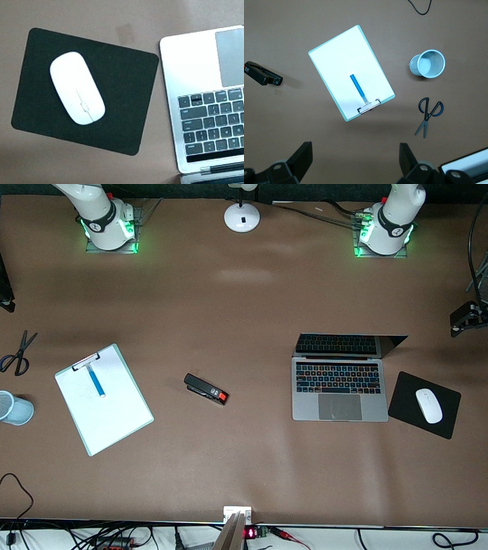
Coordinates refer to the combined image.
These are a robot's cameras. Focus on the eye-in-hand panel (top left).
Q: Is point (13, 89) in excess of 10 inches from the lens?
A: Yes
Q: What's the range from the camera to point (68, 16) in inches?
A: 21.4 inches
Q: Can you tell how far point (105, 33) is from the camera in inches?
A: 21.3 inches
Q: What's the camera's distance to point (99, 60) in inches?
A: 21.4 inches
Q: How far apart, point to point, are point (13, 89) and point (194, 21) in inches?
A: 11.8 inches
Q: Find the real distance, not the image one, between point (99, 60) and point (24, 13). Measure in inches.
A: 5.4 inches
